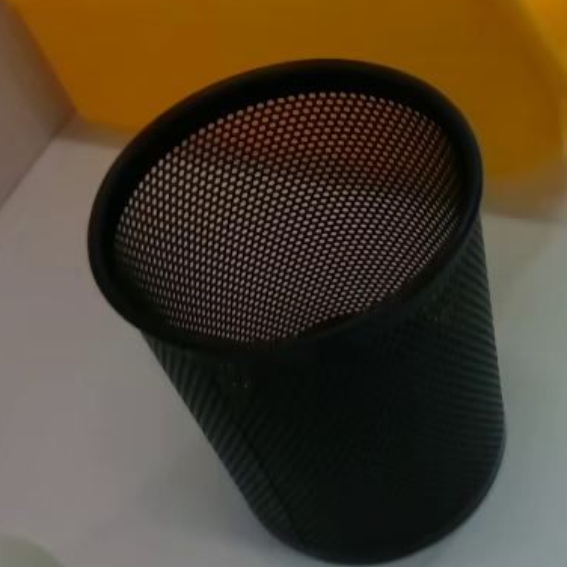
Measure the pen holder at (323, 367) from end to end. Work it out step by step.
True span ≈ 12.8 cm
Endpoints: (203, 89), (483, 497)
Span in the image = √((483 − 203)² + (497 − 89)²) = 495 px
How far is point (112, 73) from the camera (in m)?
0.341
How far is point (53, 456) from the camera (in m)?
0.283
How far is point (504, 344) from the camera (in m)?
0.285
